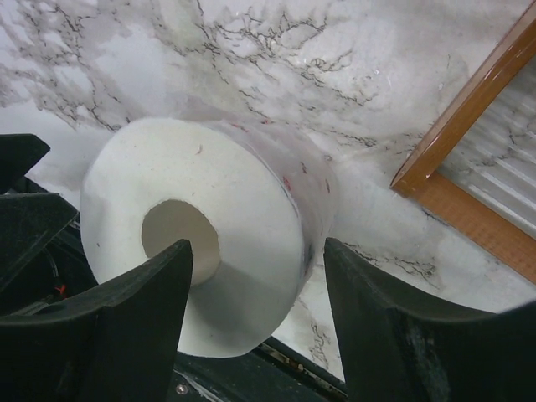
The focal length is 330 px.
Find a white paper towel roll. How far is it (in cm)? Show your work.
Pixel: (170, 180)
Opposite edges: (90, 168), (305, 277)
Apparent size = √((305 - 90)² + (277 - 168)²) = 241 px
Real size ≈ 10.7 cm
Depth = focal length · real size / apparent size = 330 · 10.7 / 241 = 14.7 cm
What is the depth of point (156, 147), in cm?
13.5
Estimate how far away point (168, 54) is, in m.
0.249
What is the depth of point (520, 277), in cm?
20.6
